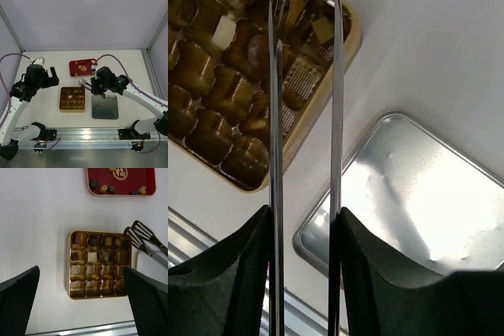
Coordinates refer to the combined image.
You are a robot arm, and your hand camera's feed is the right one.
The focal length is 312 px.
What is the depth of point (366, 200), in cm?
31.6
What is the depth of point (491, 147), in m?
0.277
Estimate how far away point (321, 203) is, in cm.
32.9
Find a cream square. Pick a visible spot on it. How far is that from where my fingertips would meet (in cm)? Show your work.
Where the fingertips would meet: pixel (304, 212), depth: about 14.9 cm
Cream square: pixel (223, 31), depth: about 28.9 cm
Ahead = object depth - fingertip depth = 28.9 - 14.9 = 14.0 cm
Right of the fingertips: about -7.9 cm
Down from the fingertips: about -15.2 cm
Distance = sqrt(ahead^2 + right^2 + down^2) = sqrt(14.0^2 + (-7.9)^2 + (-15.2)^2) = 22.1 cm
